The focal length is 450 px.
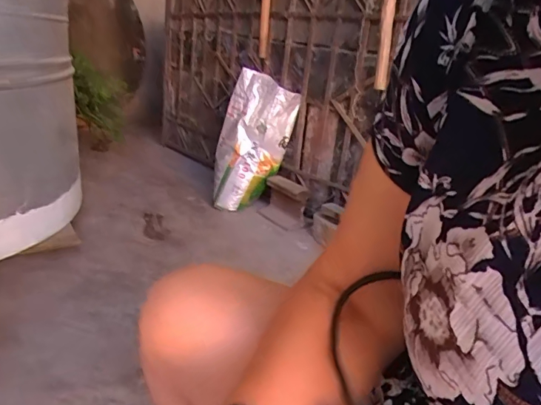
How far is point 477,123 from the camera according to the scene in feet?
0.671

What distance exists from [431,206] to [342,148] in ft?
4.475

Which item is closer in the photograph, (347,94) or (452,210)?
(452,210)

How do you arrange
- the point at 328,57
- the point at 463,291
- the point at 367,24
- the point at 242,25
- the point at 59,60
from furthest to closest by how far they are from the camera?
the point at 242,25 > the point at 328,57 > the point at 367,24 > the point at 59,60 > the point at 463,291

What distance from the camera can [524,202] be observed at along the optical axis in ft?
0.572

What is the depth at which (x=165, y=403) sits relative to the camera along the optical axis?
0.447m

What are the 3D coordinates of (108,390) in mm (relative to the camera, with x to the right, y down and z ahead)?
(-315, 366, 875)

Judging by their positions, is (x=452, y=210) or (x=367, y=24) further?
(x=367, y=24)

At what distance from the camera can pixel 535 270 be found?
0.169 m

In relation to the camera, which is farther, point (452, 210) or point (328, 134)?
point (328, 134)

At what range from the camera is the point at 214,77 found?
6.370 ft

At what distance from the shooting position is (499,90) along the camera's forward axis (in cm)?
20.0

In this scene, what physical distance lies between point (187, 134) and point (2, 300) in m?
1.299

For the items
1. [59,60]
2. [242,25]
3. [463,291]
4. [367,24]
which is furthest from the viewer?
[242,25]

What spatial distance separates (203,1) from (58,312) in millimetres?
1309

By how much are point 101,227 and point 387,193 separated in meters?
1.364

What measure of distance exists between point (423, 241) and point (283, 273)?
1255mm

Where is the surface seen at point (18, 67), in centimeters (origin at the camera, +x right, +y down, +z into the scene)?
(-58.0, -31.0, 103.6)

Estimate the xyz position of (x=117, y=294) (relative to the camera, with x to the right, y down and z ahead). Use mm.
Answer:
(-412, 248, 1212)

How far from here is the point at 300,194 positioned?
1.639 meters

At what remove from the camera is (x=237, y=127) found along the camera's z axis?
163.8cm

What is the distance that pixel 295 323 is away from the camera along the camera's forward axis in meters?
0.330

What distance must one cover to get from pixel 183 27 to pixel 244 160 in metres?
0.689
